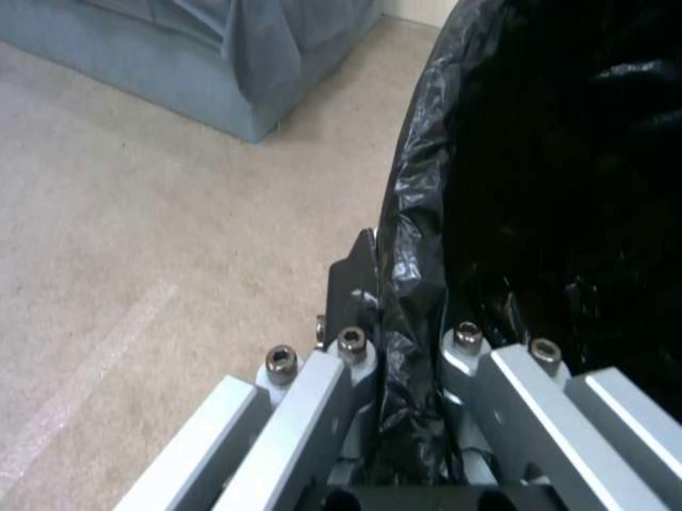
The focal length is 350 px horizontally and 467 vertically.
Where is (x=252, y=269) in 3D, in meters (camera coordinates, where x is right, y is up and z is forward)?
(-0.157, -0.010, 0.617)

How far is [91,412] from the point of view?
46.8cm

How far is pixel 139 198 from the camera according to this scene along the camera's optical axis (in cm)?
72.3

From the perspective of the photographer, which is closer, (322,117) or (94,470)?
(94,470)

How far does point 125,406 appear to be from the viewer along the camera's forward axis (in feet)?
1.553

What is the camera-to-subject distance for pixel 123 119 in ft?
2.930

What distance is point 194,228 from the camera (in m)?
0.675

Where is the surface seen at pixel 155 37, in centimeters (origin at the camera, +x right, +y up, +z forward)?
(-42.6, 38.6, 79.4)

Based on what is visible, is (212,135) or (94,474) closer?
(94,474)

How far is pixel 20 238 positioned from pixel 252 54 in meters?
0.511

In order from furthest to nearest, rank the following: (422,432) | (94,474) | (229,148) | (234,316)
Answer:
(229,148), (234,316), (94,474), (422,432)

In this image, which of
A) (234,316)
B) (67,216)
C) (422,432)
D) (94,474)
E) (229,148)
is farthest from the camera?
(229,148)

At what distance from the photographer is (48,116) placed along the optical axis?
35.44 inches

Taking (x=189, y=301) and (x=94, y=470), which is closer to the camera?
(x=94, y=470)

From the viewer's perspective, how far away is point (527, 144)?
0.174 metres

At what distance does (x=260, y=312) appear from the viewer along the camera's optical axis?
56.4cm

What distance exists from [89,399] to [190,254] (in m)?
0.230

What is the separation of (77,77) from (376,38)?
931 millimetres

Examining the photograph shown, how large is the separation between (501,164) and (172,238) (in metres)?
0.624

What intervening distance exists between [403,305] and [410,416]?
2.3cm

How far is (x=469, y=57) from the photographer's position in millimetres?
121

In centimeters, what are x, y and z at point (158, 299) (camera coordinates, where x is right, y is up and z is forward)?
(-30.3, -4.7, 57.8)

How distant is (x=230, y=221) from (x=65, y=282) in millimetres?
286
